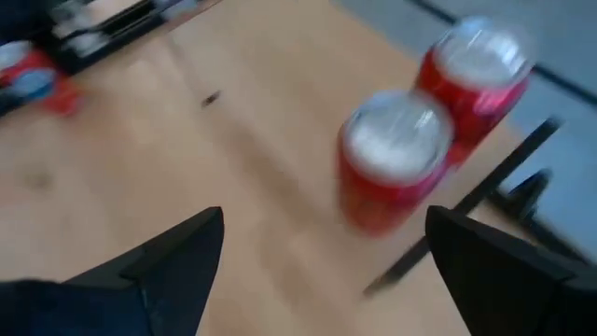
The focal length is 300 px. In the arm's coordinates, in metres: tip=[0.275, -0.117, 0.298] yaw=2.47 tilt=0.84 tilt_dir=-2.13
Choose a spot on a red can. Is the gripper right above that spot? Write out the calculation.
Red can: pixel (478, 63)
Going straight down, the gripper lands at: (338, 294)
Offset right in the picture ≈ 0.091 m
Offset up in the picture ≈ 0.102 m
Picture right, in the arm's axes = (cos(yaw), sin(yaw)) = (cos(2.47), sin(2.47)) = (-0.783, 0.622)
Picture up, in the arm's axes = (-sin(yaw), cos(yaw)) = (-0.622, -0.783)
Move = offset right × picture right + offset up × picture up = 0.091 × (-0.783, 0.622) + 0.102 × (-0.622, -0.783) = (-0.135, -0.023) m
New position = tip + move = (0.275, -0.117) + (-0.135, -0.023) = (0.140, -0.140) m
Length of the move = √((-0.135)² + (-0.023)²) = 0.137 m
Lined up (within 0.02 m)? 0.137 ≥ 0.02, so no
